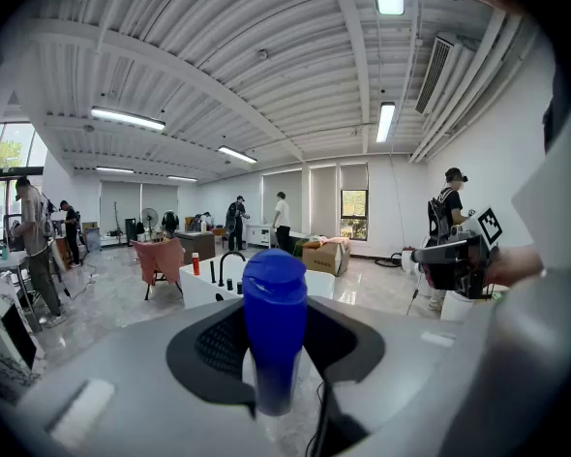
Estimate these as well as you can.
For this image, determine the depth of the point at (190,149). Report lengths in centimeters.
302.1 cm
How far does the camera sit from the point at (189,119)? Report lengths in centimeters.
195.6 cm
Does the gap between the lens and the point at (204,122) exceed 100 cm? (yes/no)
yes
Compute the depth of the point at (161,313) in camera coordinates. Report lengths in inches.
49.7 in
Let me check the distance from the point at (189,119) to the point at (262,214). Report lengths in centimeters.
372.3 cm
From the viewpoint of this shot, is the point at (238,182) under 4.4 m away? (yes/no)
no
